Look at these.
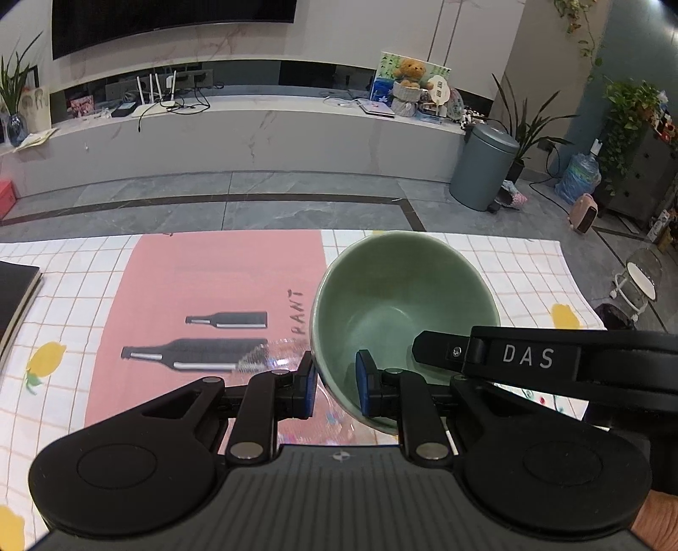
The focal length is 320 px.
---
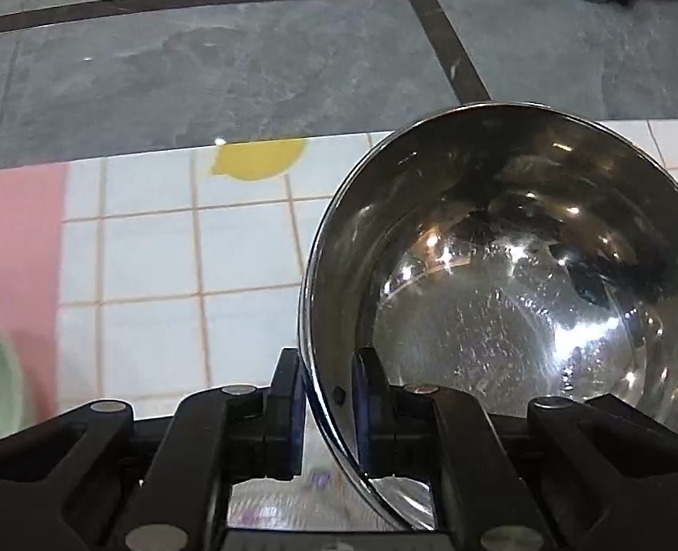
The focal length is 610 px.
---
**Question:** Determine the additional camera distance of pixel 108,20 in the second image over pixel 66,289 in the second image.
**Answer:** I'd say 0.701 m.

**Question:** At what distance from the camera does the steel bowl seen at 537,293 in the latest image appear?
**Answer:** 0.199 m.

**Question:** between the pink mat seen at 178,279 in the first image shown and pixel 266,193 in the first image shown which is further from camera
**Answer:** Pixel 266,193 in the first image shown is farther.

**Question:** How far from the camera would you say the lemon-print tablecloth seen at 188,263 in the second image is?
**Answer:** Maybe 0.293 m.

